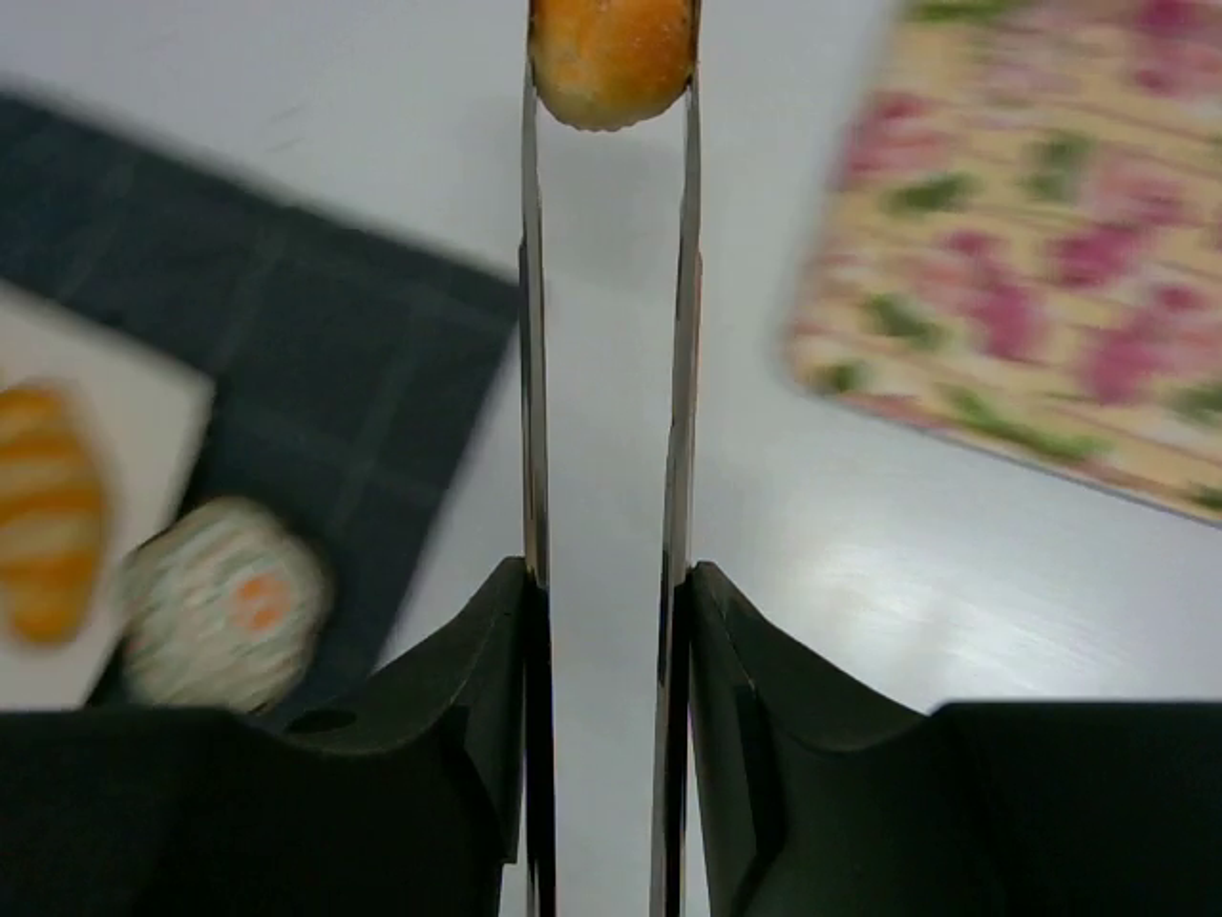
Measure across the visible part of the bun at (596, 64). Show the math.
Actual span ~ 3.5 cm
Endpoints: (533, 64), (694, 64)
Span in the image = 694 - 533 = 161 px
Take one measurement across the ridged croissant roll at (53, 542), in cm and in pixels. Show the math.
Actual span ~ 13.0 cm
Endpoints: (53, 390), (53, 642)
Span in the image = 642 - 390 = 252 px
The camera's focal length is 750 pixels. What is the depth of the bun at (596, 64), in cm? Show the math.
Depth = focal length * actual span / span in the image = 750 * 3.5 / 161 = 16.3 cm
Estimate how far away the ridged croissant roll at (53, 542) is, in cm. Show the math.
Depth = focal length * actual span / span in the image = 750 * 13.0 / 252 = 38.7 cm
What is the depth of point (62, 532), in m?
0.373
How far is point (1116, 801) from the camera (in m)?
0.031
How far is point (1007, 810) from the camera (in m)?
0.031
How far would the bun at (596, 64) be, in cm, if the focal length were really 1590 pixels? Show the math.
Depth = focal length * actual span / span in the image = 1590 * 3.5 / 161 = 34.6 cm
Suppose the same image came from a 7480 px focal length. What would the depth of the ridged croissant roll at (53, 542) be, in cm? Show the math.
Depth = focal length * actual span / span in the image = 7480 * 13.0 / 252 = 385.9 cm
